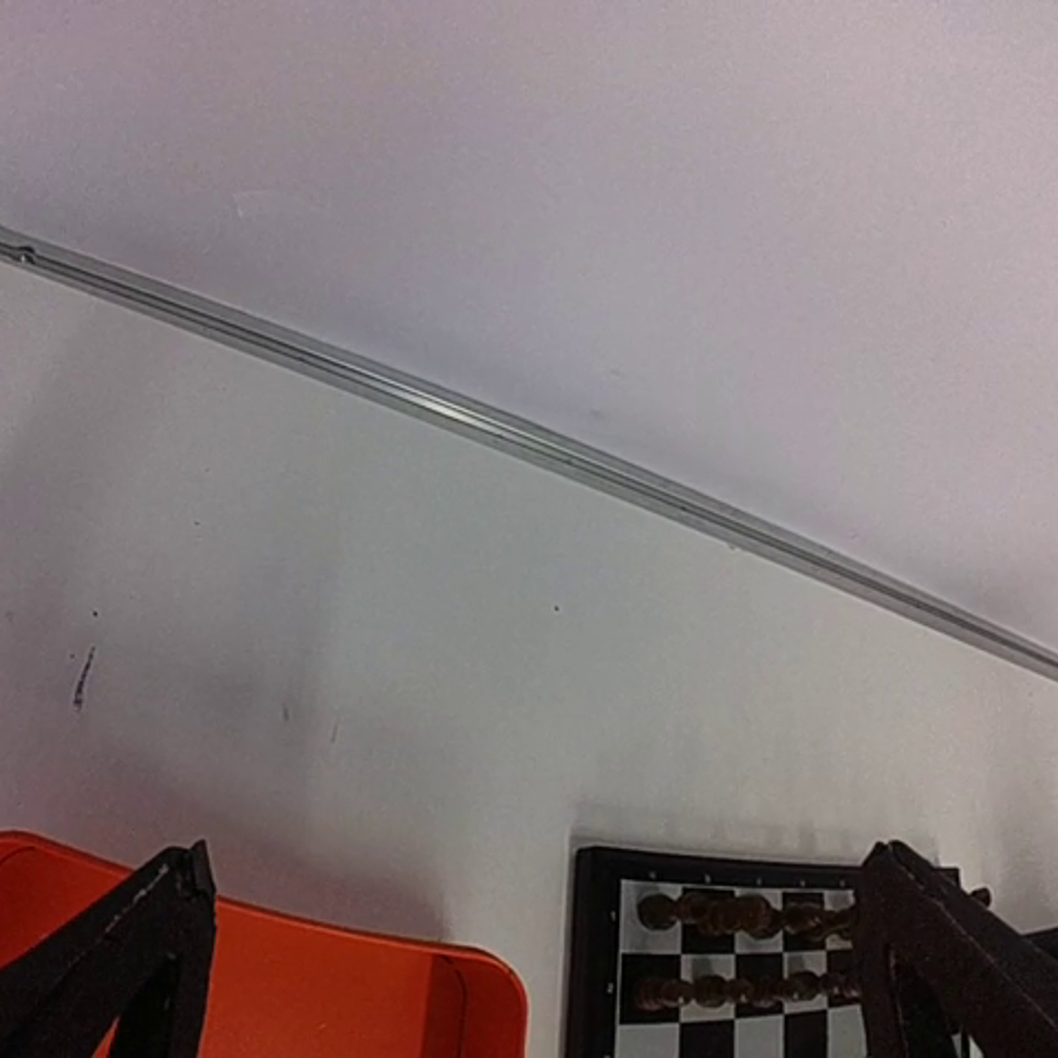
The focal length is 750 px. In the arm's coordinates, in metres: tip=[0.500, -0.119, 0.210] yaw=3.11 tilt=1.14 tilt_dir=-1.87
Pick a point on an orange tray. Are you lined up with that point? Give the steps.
Orange tray: pixel (303, 986)
Going straight down, the gripper lands at: (268, 940)
Offset right in the picture ≈ 0.013 m
Offset up in the picture ≈ -0.016 m
Picture right, in the arm's axes = (cos(yaw), sin(yaw)) = (cos(3.11), sin(3.11)) = (-1.000, 0.032)
Picture up, in the arm's axes = (-sin(yaw), cos(yaw)) = (-0.032, -1.000)
Move = offset right × picture right + offset up × picture up = 0.013 × (-1.000, 0.032) + (-0.016) × (-0.032, -1.000) = (-0.012, 0.016) m
New position = tip + move = (0.500, -0.119) + (-0.012, 0.016) = (0.488, -0.103) m
Length of the move = √((-0.012)² + 0.016²) = 0.02000 m
Lined up (within 0.02 m)? 0.02000 ≥ 0.02, so no
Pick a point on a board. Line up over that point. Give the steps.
Board: pixel (616, 953)
Going straight down, the gripper lands at: (268, 940)
Offset right in the picture ≈ 0.140 m
Offset up in the picture ≈ 0.004 m
Picture right, in the arm's axes = (cos(yaw), sin(yaw)) = (cos(3.11), sin(3.11)) = (-1.000, 0.032)
Picture up, in the arm's axes = (-sin(yaw), cos(yaw)) = (-0.032, -1.000)
Move = offset right × picture right + offset up × picture up = 0.140 × (-1.000, 0.032) + 0.004 × (-0.032, -1.000) = (-0.140, 0.000) m
New position = tip + move = (0.500, -0.119) + (-0.140, 0.000) = (0.360, -0.119) m
Length of the move = √((-0.140)² + 0.000²) = 0.140 m
Lined up already (within 0.02 m)? 0.140 ≥ 0.02, so no
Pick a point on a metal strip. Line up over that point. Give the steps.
Metal strip: pixel (166, 303)
Going straight down, the gripper lands at: (268, 940)
Offset right in the picture ≈ -0.117 m
Offset up in the picture ≈ 0.302 m
Picture right, in the arm's axes = (cos(yaw), sin(yaw)) = (cos(3.11), sin(3.11)) = (-1.000, 0.032)
Picture up, in the arm's axes = (-sin(yaw), cos(yaw)) = (-0.032, -1.000)
Move = offset right × picture right + offset up × picture up = -0.117 × (-1.000, 0.032) + 0.302 × (-0.032, -1.000) = (0.107, -0.306) m
New position = tip + move = (0.500, -0.119) + (0.107, -0.306) = (0.607, -0.425) m
Length of the move = √(0.107² + (-0.306)²) = 0.324 m
Lined up already (within 0.02 m)? 0.324 ≥ 0.02, so no
